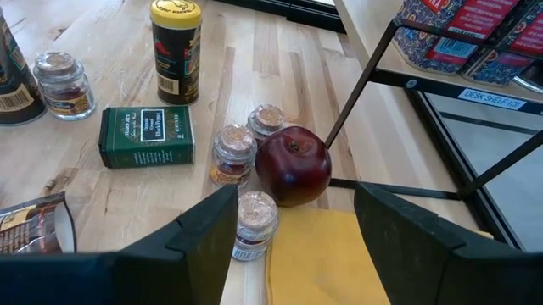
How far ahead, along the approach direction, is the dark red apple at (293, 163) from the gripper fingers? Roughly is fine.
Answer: 112 millimetres.
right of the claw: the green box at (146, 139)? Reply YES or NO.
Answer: NO.
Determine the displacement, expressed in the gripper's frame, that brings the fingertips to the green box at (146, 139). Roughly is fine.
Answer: Left 125 millimetres, down 23 millimetres, forward 143 millimetres.
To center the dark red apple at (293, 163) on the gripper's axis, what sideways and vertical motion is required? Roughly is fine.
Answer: Right 8 millimetres, down 34 millimetres.
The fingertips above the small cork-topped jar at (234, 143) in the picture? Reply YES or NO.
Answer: NO.
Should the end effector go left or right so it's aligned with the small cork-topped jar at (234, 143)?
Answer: Left.
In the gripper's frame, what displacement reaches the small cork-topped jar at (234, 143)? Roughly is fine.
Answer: Left 42 millimetres, down 22 millimetres, forward 129 millimetres.
